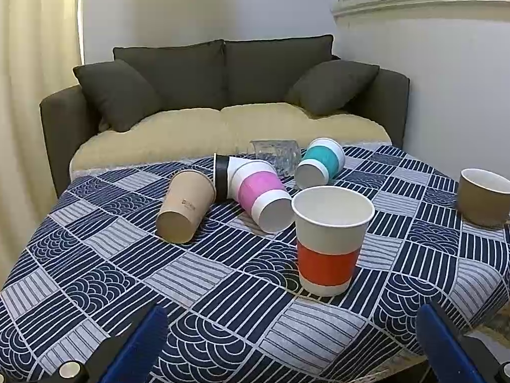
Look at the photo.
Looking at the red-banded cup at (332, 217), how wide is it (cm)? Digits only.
6.0
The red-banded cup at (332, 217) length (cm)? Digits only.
10.4
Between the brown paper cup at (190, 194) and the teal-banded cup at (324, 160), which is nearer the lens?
brown paper cup
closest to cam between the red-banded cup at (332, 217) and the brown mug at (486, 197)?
red-banded cup
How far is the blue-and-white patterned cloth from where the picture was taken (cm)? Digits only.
25.2
